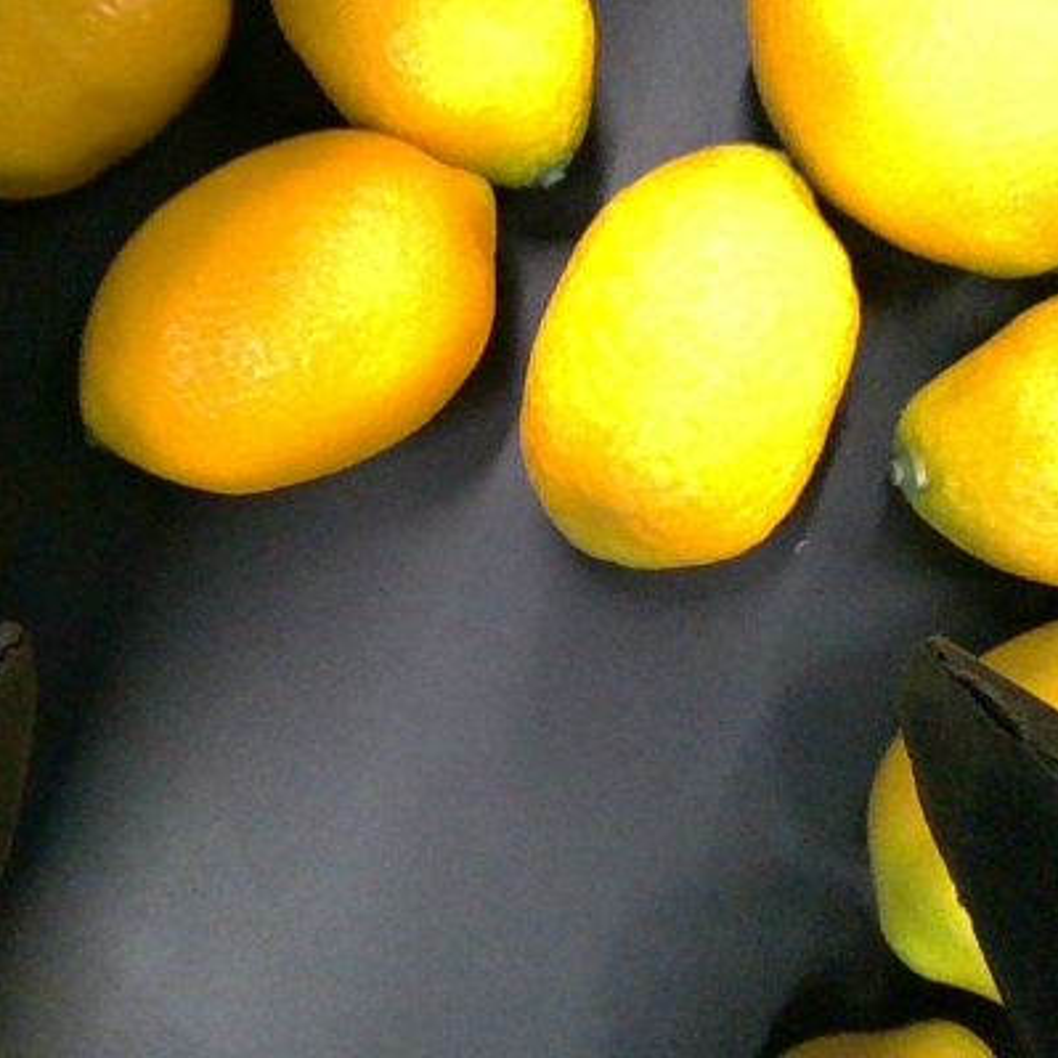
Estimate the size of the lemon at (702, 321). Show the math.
Real span ~ 7.5 cm
Edges: (622, 562), (760, 150)
Span in the image = sqrt((760 - 622)**2 + (562 - 150)**2) = 434 px
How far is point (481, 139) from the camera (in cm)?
19.4
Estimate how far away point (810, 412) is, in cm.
17.1
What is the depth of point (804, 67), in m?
0.173
